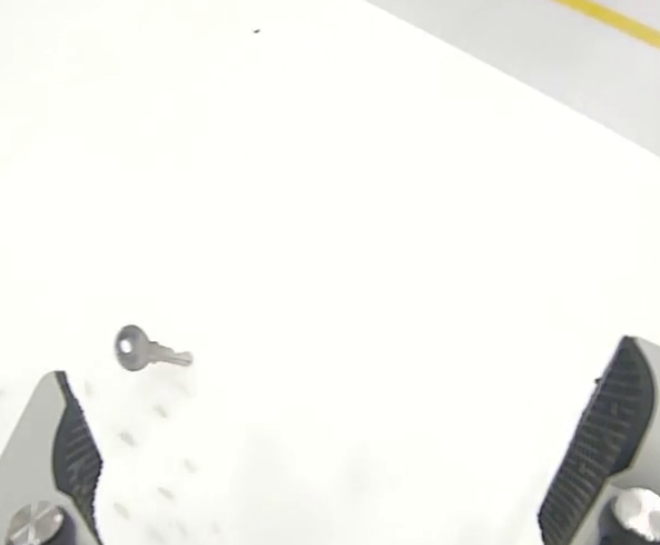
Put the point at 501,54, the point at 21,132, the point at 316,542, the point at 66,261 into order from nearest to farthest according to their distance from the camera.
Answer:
the point at 316,542 < the point at 66,261 < the point at 21,132 < the point at 501,54

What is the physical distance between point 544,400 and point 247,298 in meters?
0.142

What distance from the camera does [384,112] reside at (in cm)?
33.3

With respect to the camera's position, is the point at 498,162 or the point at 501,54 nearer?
the point at 498,162

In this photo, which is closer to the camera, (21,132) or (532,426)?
(532,426)

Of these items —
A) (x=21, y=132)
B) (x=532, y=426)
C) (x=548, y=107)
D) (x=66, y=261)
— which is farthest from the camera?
(x=548, y=107)

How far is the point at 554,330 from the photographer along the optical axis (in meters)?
0.253

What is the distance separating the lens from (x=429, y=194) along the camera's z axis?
11.69 inches

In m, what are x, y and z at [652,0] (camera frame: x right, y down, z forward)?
(1.087, -0.907, 1.893)

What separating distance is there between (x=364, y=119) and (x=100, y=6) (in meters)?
0.212

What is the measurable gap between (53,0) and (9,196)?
184 millimetres

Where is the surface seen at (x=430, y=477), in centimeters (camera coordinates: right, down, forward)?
(4.3, 8.2, 21.0)

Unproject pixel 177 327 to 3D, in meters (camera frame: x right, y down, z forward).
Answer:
(-0.068, 0.024, 0.242)

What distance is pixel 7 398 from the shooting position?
21.8 centimetres

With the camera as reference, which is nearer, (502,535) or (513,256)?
(502,535)

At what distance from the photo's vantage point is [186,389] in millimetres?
225

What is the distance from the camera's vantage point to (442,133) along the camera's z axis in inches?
12.77

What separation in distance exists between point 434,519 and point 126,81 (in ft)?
1.000

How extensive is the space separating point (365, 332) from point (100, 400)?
122 millimetres

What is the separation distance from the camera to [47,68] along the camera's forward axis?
0.342 meters

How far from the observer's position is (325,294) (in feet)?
0.842

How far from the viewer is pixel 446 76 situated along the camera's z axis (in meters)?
0.355

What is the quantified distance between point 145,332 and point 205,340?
2.8 cm
